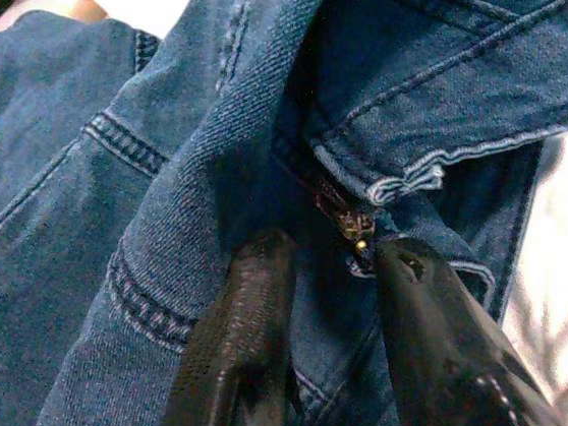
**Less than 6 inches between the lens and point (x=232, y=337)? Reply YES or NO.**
YES.

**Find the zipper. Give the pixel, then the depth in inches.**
(x=355, y=225), 4.0 inches

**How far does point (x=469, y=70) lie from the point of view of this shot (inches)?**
3.8 inches.

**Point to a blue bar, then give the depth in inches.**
No blue bar visible.

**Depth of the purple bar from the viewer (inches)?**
Not visible.

